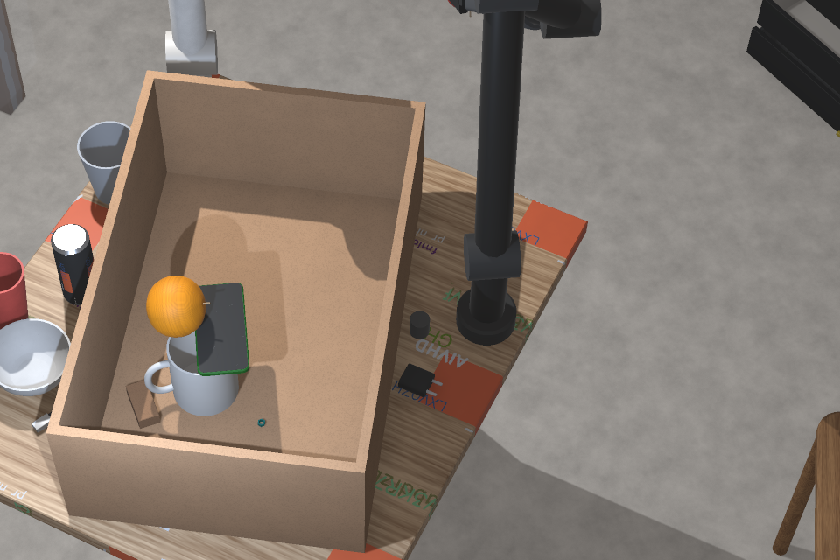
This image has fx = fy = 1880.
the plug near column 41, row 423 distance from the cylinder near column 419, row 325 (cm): 54
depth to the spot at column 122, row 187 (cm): 256
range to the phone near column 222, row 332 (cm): 255
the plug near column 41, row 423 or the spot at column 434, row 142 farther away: spot at column 434, row 142
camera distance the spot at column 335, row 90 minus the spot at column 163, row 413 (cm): 150
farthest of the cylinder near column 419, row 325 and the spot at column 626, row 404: spot at column 626, row 404
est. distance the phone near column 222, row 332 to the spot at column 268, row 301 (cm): 18
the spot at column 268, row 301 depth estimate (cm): 272
